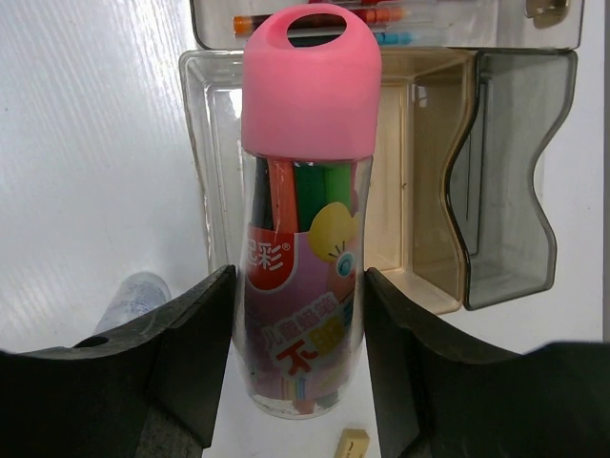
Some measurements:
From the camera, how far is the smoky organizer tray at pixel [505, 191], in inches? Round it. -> 11 inches
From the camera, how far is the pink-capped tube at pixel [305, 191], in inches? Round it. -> 4 inches
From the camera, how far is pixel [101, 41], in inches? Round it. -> 8 inches
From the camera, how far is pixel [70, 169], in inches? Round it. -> 9 inches
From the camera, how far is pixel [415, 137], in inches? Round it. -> 11 inches
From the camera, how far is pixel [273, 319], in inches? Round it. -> 5 inches
